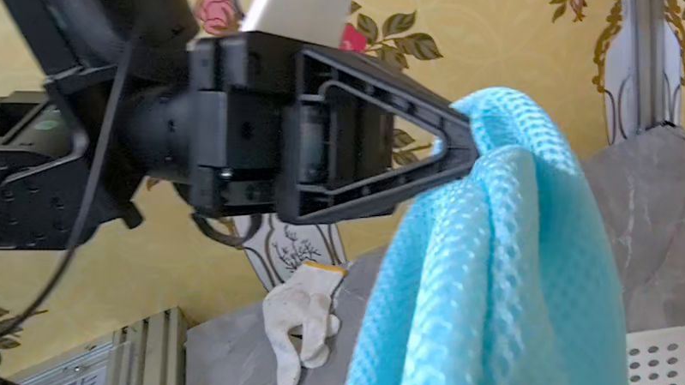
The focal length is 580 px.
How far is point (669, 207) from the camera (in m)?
0.706
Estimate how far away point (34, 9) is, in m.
0.251
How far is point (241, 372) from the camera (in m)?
0.670
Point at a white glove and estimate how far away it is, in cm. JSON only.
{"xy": [302, 301], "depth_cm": 71.7}
